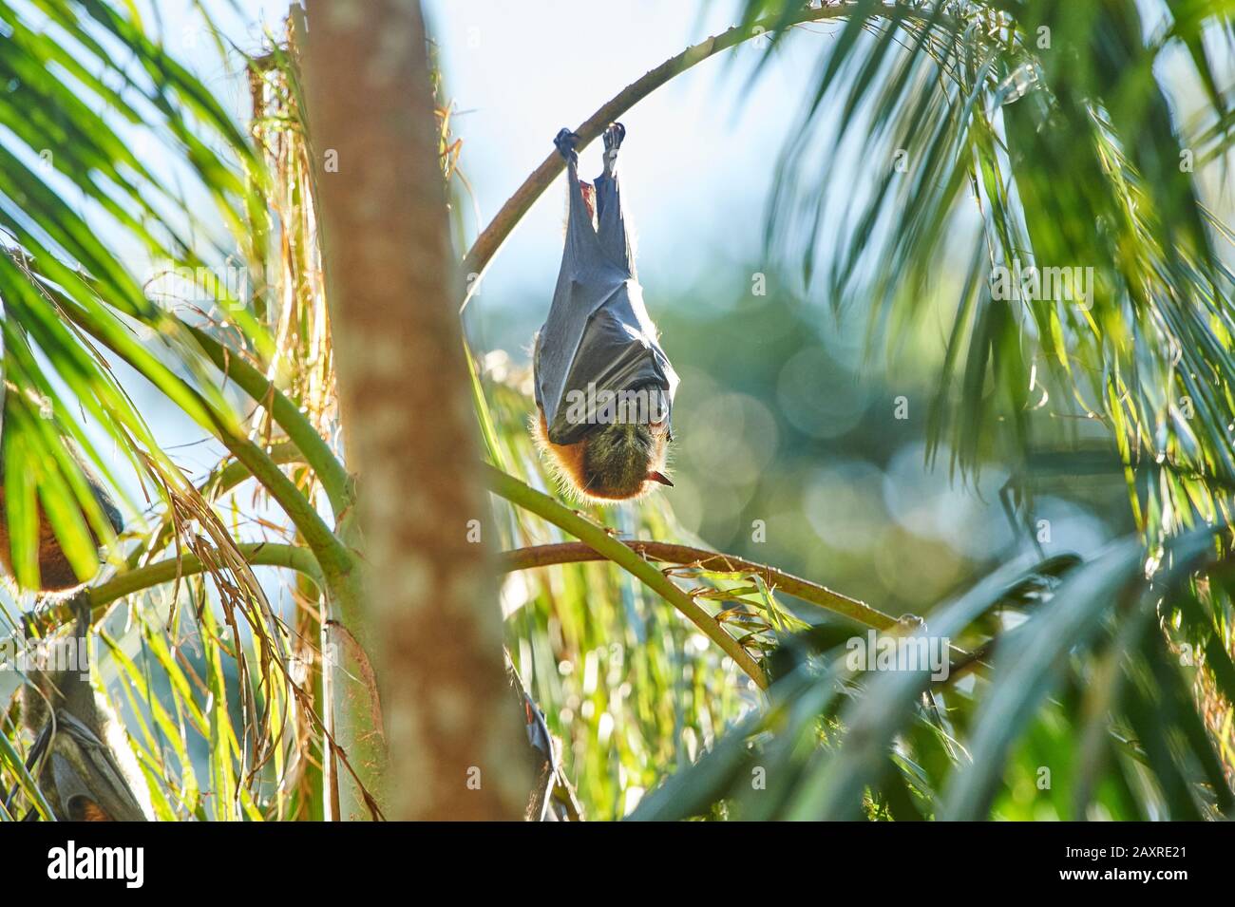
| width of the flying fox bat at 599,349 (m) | 0.1 |
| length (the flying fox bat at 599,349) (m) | 0.3 |
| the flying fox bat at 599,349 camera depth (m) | 1.4 |
